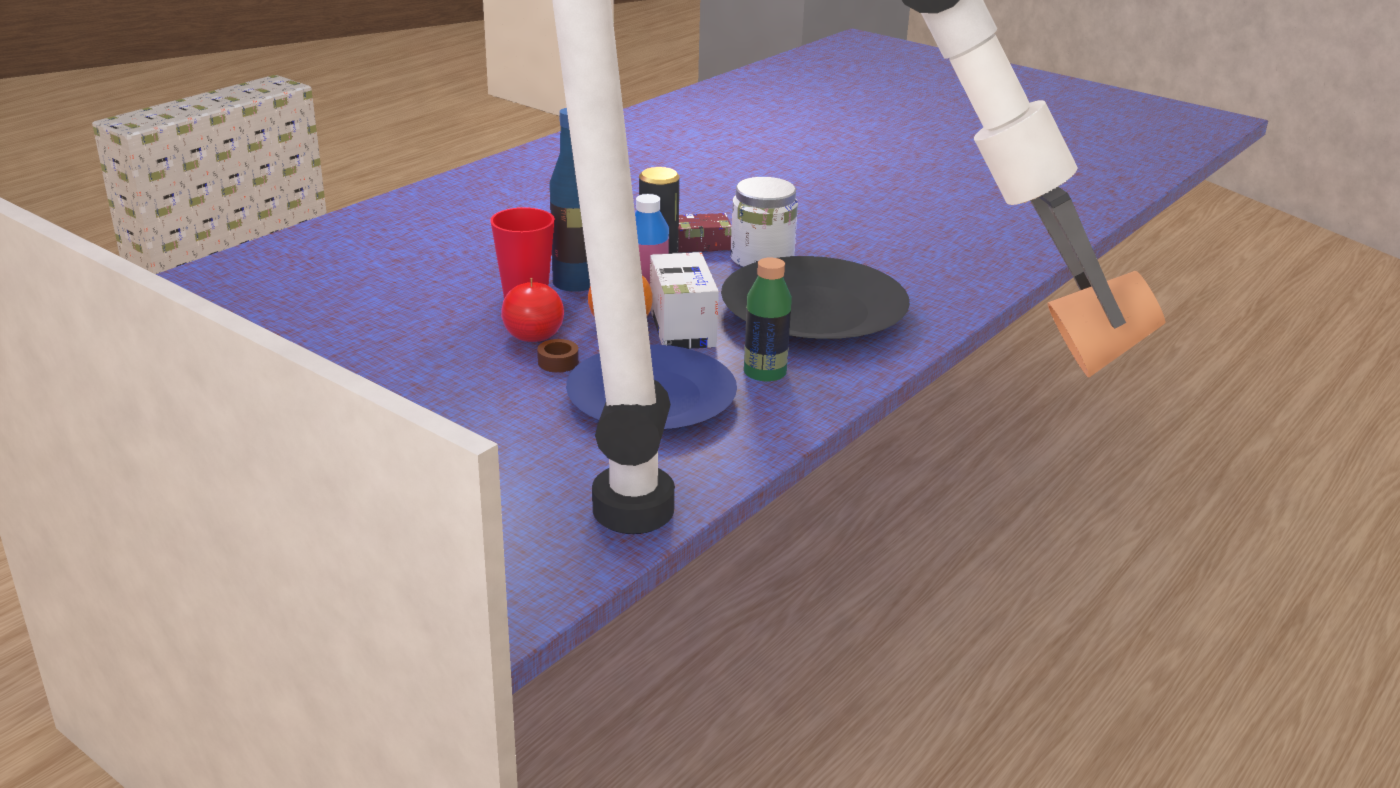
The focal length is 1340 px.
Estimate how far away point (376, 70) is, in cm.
457.6
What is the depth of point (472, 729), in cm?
113.5
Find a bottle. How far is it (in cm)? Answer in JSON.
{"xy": [767, 323], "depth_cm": 150.9}
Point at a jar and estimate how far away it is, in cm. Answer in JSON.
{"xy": [763, 220], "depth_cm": 176.2}
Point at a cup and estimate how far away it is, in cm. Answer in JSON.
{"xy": [523, 245], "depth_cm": 164.1}
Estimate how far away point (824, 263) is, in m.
1.787
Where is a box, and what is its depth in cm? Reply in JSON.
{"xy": [684, 300], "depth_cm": 157.6}
